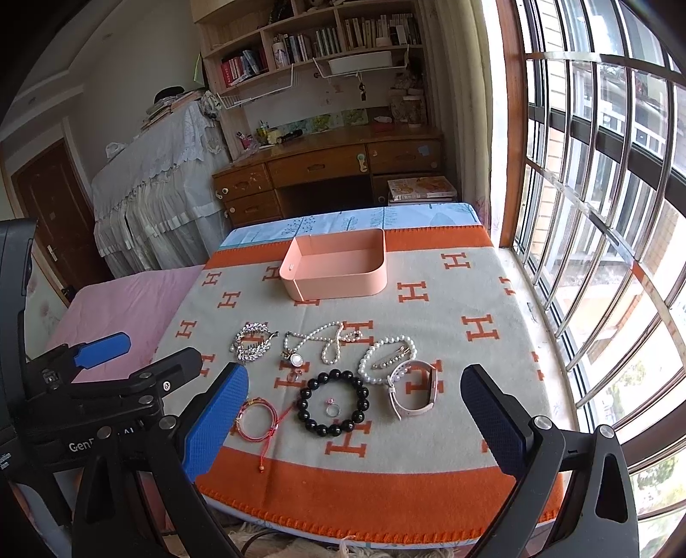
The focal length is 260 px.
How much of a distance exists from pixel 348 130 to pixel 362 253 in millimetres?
1235

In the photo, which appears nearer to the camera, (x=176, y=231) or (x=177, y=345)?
(x=177, y=345)

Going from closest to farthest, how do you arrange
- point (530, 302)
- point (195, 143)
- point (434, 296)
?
point (434, 296)
point (530, 302)
point (195, 143)

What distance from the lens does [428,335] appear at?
1.189 ft

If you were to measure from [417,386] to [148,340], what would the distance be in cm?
80.9

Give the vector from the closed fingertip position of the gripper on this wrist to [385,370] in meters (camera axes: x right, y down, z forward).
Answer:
(0.046, 0.067, 0.208)

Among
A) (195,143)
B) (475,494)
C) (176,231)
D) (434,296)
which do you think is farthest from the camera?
(176,231)

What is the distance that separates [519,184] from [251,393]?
43.24 inches

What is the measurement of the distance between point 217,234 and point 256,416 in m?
1.494

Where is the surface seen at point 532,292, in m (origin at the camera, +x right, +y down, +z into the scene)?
(0.701, 0.005, 0.837)

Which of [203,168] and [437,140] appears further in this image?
[203,168]

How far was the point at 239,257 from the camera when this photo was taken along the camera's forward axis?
625 mm

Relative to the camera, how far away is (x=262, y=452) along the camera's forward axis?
0.913 feet

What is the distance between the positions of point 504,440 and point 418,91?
162.1cm

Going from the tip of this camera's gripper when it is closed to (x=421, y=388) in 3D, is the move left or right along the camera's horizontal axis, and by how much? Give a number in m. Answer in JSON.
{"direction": "right", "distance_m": 0.090}

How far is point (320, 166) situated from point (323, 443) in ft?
4.030

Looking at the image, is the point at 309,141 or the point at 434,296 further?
the point at 309,141

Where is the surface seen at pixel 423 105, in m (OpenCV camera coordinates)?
(0.403, -1.015, 1.136)

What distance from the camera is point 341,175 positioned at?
121.8 centimetres

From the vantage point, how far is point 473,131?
61.6 cm

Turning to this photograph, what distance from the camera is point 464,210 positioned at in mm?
592

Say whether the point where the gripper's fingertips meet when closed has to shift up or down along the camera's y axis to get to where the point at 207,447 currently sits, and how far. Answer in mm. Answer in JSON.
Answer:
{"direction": "down", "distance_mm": 19}

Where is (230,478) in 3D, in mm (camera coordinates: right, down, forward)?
(-154, 243, 252)

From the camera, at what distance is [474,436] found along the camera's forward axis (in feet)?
0.818

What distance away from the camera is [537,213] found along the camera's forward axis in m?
0.831

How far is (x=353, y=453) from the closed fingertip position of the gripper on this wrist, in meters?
0.204

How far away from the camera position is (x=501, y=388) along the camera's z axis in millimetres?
278
